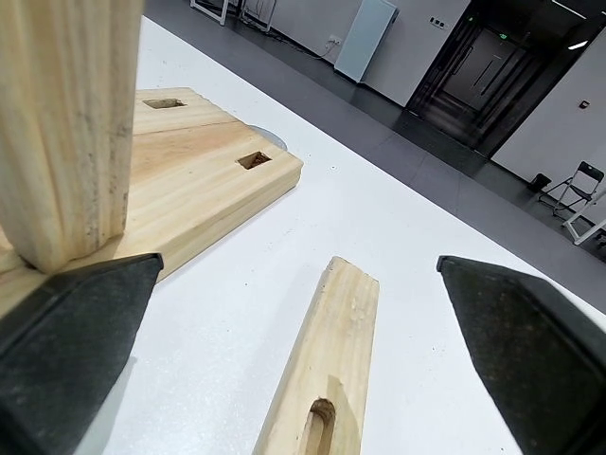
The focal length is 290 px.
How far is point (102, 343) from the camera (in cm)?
6.7
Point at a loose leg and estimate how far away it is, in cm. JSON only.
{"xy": [333, 322], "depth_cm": 14.7}
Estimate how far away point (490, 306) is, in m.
0.072
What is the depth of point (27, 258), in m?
0.103
